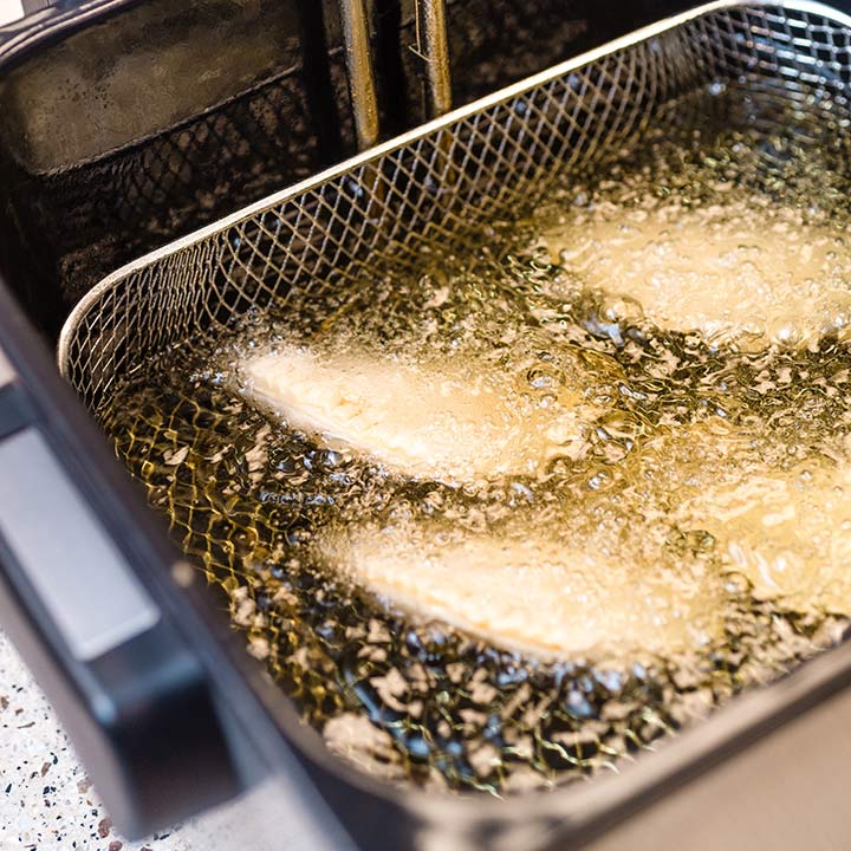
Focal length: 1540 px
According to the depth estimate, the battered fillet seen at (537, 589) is 426 mm from the camera.
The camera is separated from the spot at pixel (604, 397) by 484 mm.
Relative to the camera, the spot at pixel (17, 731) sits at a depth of 438 mm.
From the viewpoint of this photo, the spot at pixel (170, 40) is 480 mm away.
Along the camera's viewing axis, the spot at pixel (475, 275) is 528 mm out.
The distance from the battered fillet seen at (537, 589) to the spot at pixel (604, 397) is 84 mm.
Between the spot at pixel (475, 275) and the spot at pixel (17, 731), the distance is 213 mm.
